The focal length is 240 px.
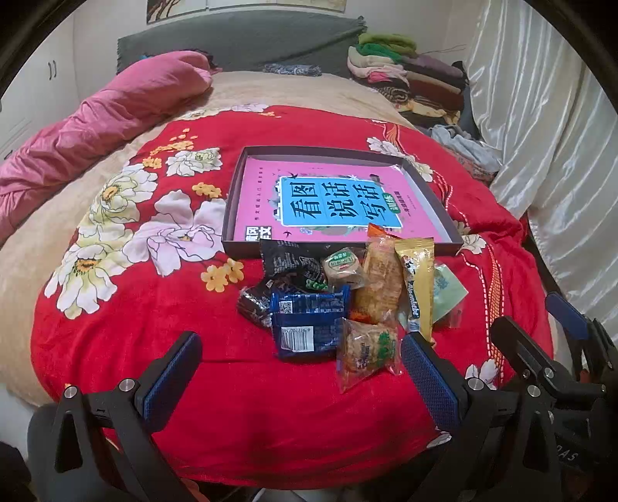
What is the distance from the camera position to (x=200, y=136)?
44.0 centimetres

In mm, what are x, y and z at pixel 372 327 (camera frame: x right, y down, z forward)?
(58, 53, 193)

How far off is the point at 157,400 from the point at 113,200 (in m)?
0.349

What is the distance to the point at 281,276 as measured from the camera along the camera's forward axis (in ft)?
0.667

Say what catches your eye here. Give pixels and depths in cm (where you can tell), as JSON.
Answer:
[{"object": "blue packet", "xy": [305, 328], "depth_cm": 19.3}, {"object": "grey headboard", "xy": [239, 39]}, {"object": "pink book", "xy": [336, 201], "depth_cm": 33.3}, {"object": "gold bar", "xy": [417, 285], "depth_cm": 20.2}, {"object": "white curtain", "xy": [549, 127]}, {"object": "pink quilt", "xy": [101, 127]}]

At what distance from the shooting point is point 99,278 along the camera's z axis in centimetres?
20.6

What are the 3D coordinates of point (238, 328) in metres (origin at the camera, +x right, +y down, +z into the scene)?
(-0.061, 0.058, 0.208)

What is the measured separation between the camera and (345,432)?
0.164 meters

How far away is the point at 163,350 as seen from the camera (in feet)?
0.605

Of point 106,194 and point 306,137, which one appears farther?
point 306,137

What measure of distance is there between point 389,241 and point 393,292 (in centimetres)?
5.0

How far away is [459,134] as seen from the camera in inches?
48.48

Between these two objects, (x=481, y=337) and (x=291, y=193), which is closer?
(x=481, y=337)

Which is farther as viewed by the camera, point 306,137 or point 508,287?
point 306,137

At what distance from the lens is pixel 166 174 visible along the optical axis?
0.322 metres

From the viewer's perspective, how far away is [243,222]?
289 millimetres

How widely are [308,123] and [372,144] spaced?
172 millimetres

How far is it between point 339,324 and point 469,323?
0.571ft
